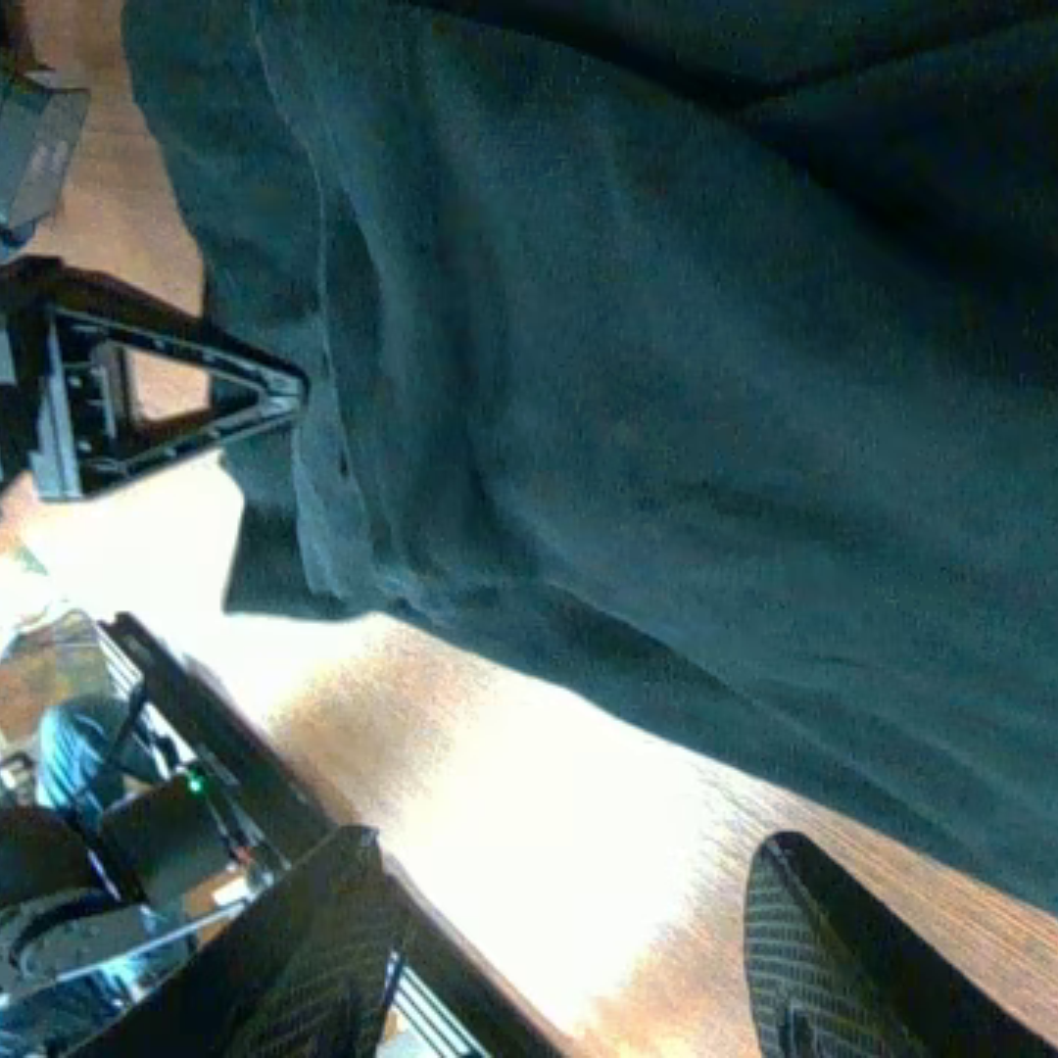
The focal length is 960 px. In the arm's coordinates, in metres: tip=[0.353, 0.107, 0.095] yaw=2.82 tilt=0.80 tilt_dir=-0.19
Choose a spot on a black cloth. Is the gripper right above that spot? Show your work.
Black cloth: pixel (903, 351)
Spot straight below the gripper: (1004, 531)
Error right in the image ≈ -0.021 m
Error up in the image ≈ 0.027 m
Image right, in the arm's axes = (cos(yaw), sin(yaw)) = (cos(2.82), sin(2.82)) = (-0.949, 0.316)
Image up, in the arm's axes = (-sin(yaw), cos(yaw)) = (-0.316, -0.949)
Move = error right × image right + error up × image up = -0.021 × (-0.949, 0.316) + 0.027 × (-0.316, -0.949) = (0.011, -0.032) m
New position = tip + move = (0.353, 0.107) + (0.011, -0.032) = (0.364, 0.075) m
Length of the move = √(0.011² + (-0.032)²) = 0.034 m
Lined up (within 0.02 m)? 0.034 ≥ 0.02, so no
